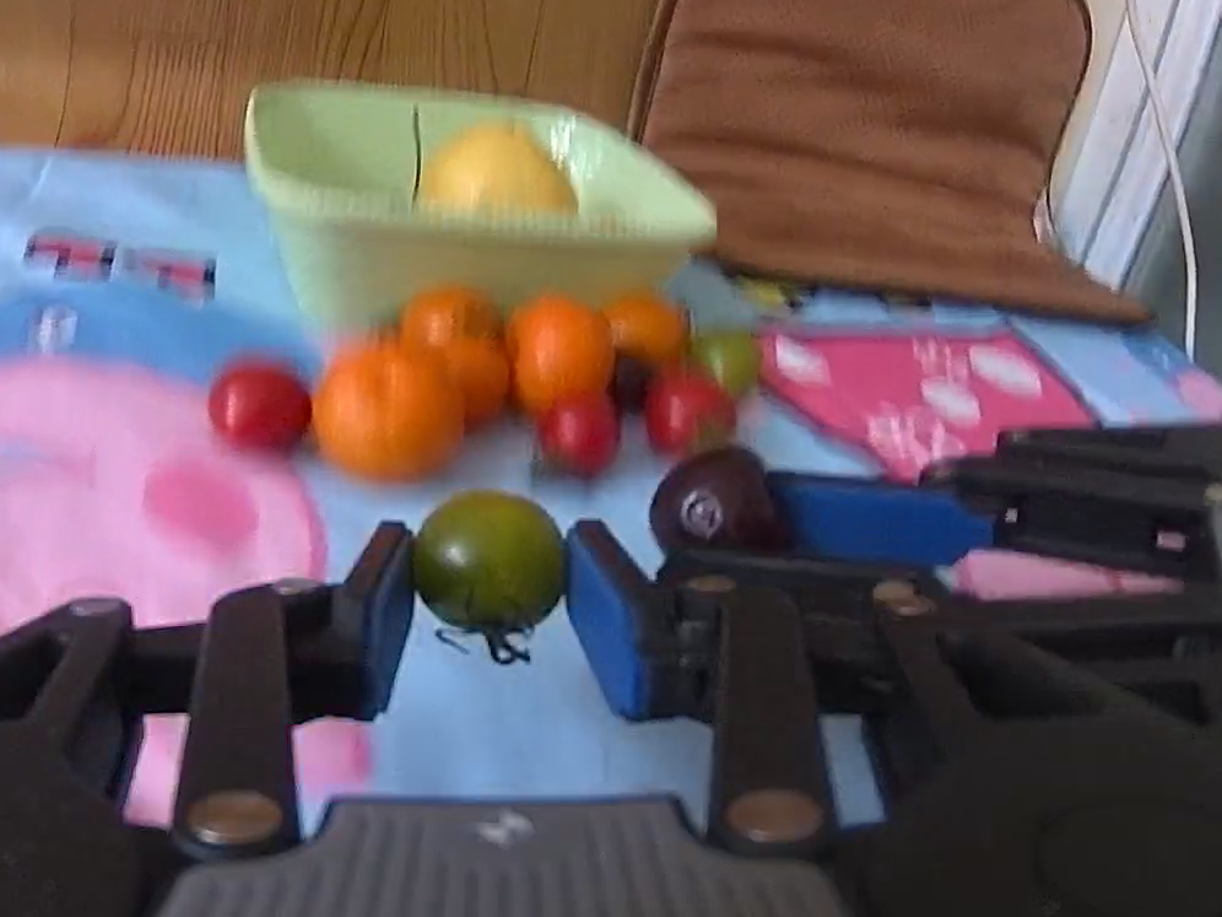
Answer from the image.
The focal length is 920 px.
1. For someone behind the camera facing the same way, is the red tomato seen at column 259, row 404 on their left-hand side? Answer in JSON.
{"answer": "yes"}
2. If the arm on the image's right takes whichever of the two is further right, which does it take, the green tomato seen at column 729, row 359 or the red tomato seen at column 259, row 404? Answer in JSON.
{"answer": "the green tomato"}
